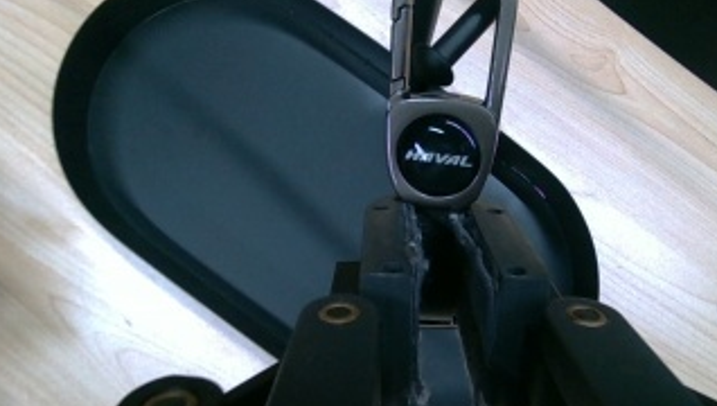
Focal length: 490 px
From the viewpoint of this photo, the point at (280, 172) is 270 mm away.
The distance between the lens and the point at (251, 104) is 274 mm.
A string stretched from the point at (251, 104) to the point at (39, 251) would measure 136 mm.
In this image, the depth of the point at (39, 251) is roughly 270 mm.
From the lens, the point at (682, 325) is about 259 mm away.
